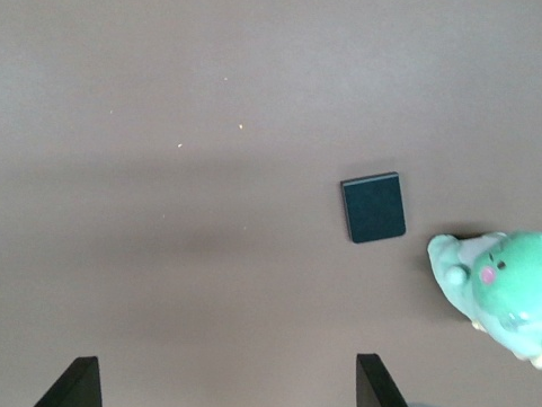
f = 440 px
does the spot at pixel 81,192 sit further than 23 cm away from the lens Yes
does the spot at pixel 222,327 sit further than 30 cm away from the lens Yes
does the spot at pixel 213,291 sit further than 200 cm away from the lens No
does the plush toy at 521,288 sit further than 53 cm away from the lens No
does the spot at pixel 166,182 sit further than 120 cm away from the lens No
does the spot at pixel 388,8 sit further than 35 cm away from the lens Yes
